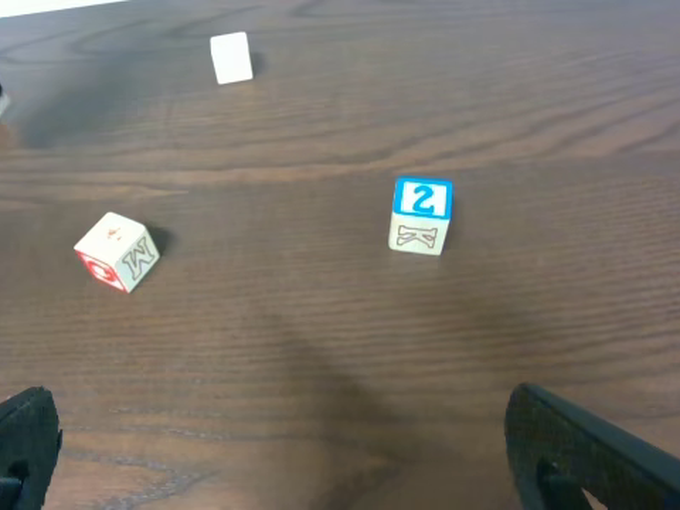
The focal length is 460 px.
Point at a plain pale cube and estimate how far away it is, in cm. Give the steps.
Pixel: (230, 51)
Edges: (227, 34), (235, 81)
Span in pixels = √((235 - 227)² + (81 - 34)²) = 48 px
Real span ≈ 3.9 cm
Depth = focal length × real span / span in pixels = 460 × 3.9 / 48 = 37.4 cm
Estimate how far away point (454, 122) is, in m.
0.331
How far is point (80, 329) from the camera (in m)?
0.257
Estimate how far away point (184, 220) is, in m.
0.301
